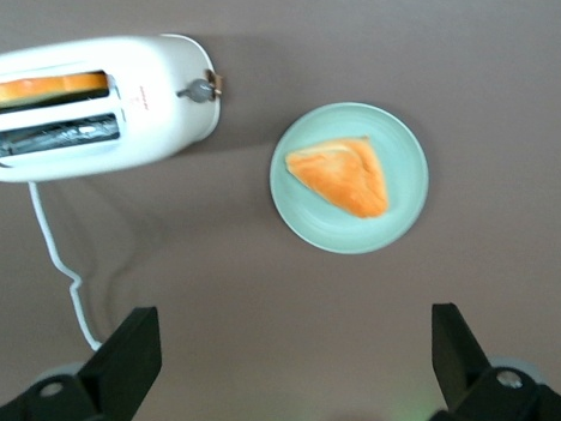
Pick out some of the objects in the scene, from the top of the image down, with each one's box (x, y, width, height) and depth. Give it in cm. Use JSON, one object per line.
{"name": "light green plate", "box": [270, 103, 159, 151], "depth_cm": 61.8}
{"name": "toasted bread slice", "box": [285, 137, 103, 81], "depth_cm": 56.5}

